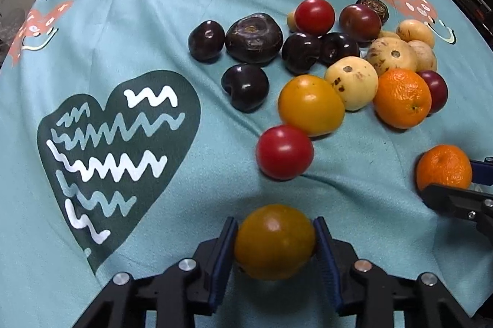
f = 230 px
1. Check whether the width of the dark plum at 246,83 is under 4cm. (Y/N)
Y
2. How far would I have to move to get from the dark plum at 246,83 to the orange tomato at 310,105 in a straight line, in centimetres? Leave out the unit.
4.2
